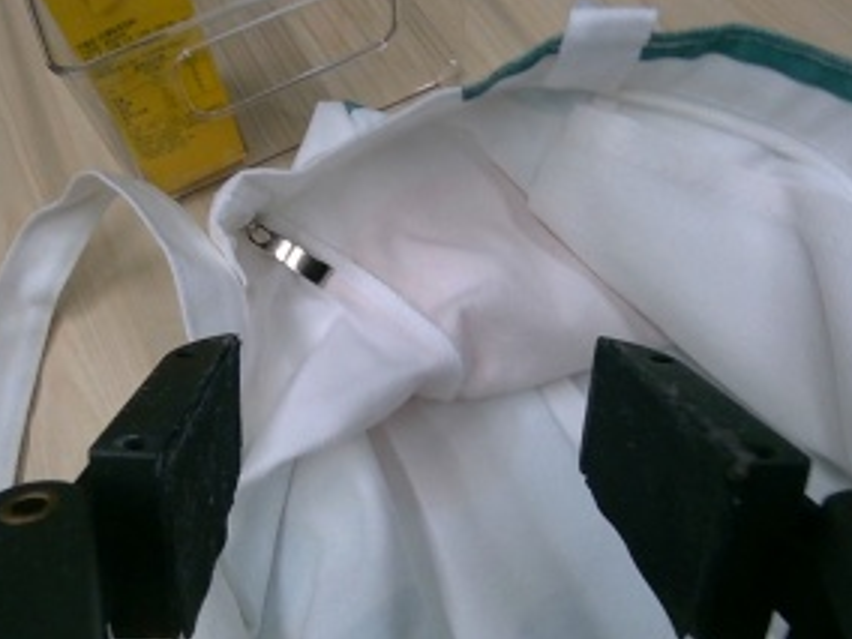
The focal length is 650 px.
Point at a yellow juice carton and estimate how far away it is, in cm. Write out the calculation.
Location: (115, 10)
Endpoints: (96, 90), (195, 32)
Apparent size = √((195 - 96)² + (90 - 32)²) = 115 px
Real size ≈ 3.8 cm
Depth = focal length · real size / apparent size = 650 · 3.8 / 115 = 21.5 cm
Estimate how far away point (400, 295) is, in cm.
21.3
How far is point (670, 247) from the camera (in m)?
0.20
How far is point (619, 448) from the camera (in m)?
0.09
